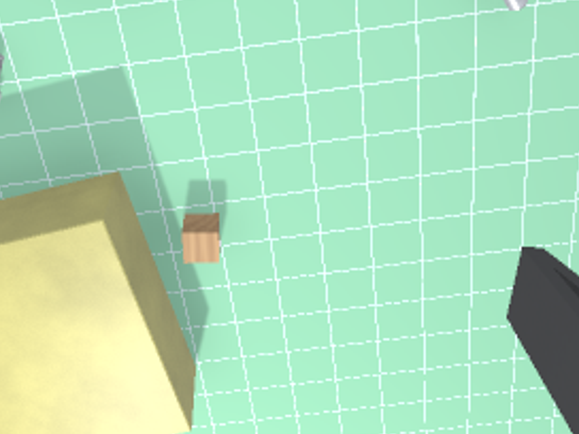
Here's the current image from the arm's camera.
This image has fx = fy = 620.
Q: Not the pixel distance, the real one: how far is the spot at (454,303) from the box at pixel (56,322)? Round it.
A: 0.25 m.
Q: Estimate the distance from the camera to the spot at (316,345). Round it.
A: 0.44 m.
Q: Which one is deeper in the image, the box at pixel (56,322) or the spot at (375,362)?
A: The spot at (375,362).
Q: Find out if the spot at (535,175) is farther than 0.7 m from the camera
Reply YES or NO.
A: NO.
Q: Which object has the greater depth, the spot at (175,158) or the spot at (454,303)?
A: The spot at (454,303).
